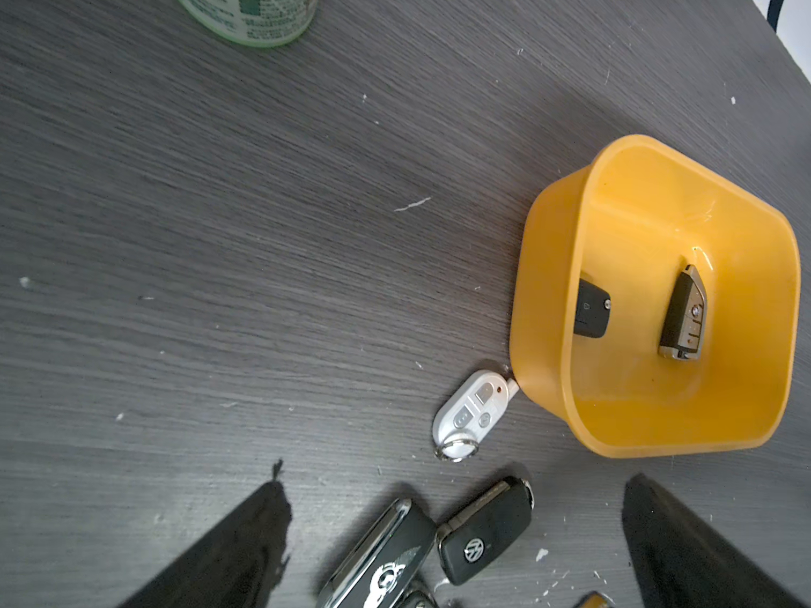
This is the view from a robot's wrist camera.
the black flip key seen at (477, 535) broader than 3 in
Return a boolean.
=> false
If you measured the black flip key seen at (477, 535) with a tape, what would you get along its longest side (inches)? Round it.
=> Approximately 3 in.
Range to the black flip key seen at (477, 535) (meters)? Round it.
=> Looks like 0.21 m.
